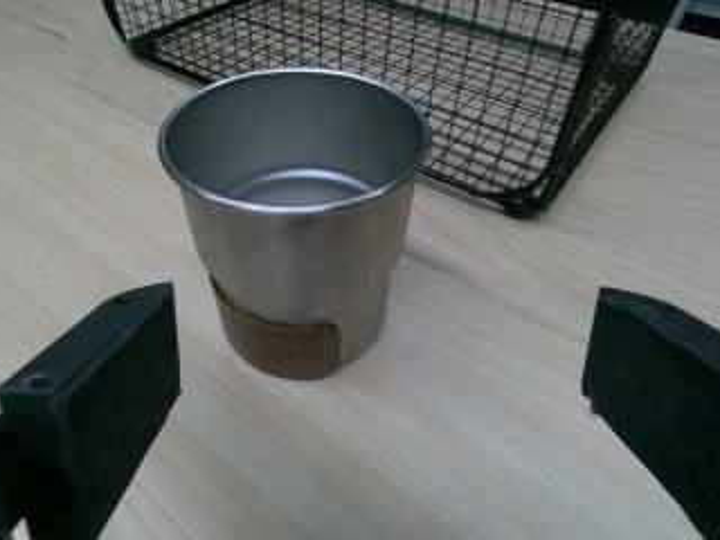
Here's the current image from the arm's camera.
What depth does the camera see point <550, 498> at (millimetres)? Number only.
158

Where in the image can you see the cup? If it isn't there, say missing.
<295, 212>

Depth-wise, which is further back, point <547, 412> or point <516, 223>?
point <516, 223>

